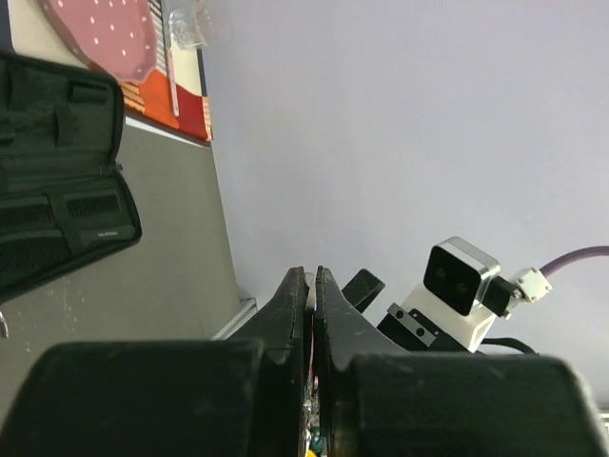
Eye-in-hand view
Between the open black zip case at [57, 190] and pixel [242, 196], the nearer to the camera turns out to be the open black zip case at [57, 190].
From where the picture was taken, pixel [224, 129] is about 80.5 cm away.
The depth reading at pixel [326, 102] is 75.8 cm.
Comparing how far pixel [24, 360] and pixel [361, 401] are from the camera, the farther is pixel [24, 360].
